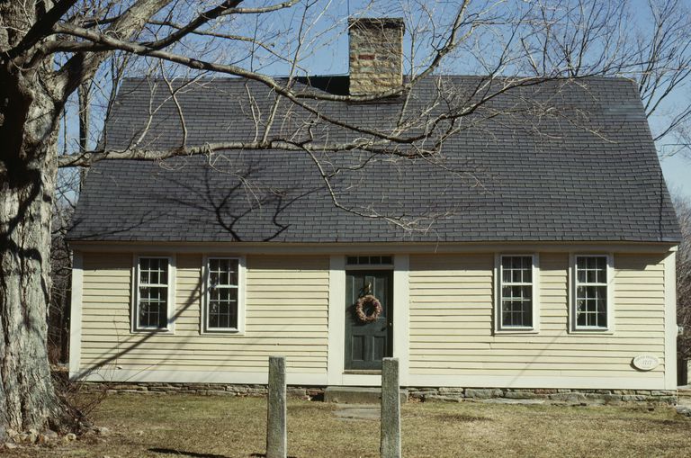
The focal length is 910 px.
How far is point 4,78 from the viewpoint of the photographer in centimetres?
1043

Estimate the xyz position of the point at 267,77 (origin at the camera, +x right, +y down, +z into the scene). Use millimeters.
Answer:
(-901, -1750, 10492)

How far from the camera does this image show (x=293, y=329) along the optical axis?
688 inches

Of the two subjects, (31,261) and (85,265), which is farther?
(85,265)

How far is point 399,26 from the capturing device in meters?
19.9

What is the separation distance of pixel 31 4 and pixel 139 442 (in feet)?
18.3

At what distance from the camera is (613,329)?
667 inches

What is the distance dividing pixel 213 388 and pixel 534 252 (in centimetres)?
669

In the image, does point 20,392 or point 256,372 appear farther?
point 256,372

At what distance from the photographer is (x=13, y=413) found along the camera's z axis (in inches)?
425

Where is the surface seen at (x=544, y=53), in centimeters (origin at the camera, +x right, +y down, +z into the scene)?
(297, -261, 1349)

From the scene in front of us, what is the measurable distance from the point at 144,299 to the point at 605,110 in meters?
10.5

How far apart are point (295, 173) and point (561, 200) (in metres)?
5.38

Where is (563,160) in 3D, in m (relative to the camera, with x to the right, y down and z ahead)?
(4.49, -1.41, 18.62)

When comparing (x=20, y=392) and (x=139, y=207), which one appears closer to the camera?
(x=20, y=392)

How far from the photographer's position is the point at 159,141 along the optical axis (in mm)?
19359

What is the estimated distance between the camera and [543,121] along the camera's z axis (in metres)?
19.7

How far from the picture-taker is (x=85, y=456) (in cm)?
1021

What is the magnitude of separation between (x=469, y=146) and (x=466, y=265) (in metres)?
3.03

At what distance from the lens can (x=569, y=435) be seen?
42.0 ft

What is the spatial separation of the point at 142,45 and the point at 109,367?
937cm
